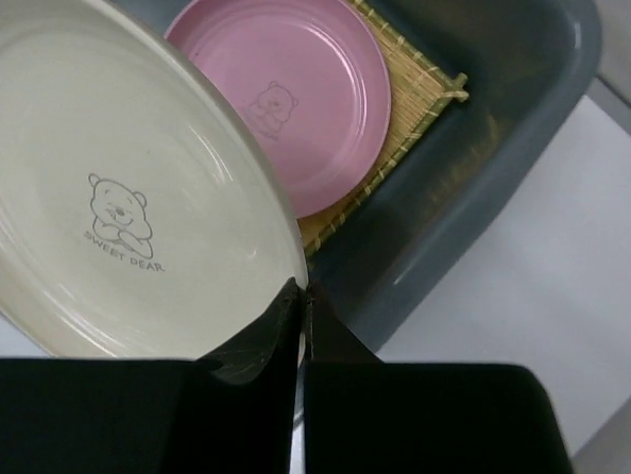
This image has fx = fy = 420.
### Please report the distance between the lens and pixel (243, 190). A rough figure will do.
15 cm

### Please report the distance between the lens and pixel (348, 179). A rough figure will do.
35 cm

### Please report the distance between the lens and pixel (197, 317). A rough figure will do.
19 cm

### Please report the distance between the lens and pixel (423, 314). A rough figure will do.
41 cm

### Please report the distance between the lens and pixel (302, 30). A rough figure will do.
35 cm

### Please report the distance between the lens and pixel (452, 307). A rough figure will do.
40 cm

